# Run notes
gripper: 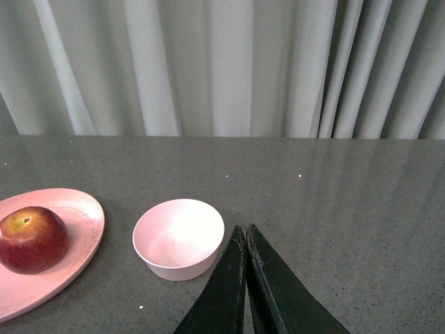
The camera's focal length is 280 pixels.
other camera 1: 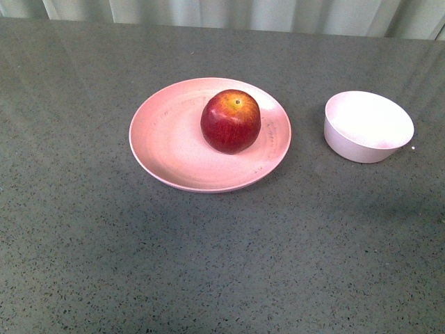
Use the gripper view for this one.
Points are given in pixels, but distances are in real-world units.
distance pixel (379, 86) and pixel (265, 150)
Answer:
~0.28 metres
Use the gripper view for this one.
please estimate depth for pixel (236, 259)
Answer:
0.08 metres or so.
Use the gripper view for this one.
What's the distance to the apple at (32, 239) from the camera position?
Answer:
It's 0.34 metres away.
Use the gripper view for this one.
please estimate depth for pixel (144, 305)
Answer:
Depth: 0.33 metres.
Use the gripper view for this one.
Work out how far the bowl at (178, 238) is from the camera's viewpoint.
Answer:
Approximately 0.41 metres.
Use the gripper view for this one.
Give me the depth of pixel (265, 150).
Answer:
I'd say 0.65 metres.
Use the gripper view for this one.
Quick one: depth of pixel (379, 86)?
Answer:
Approximately 0.60 metres.
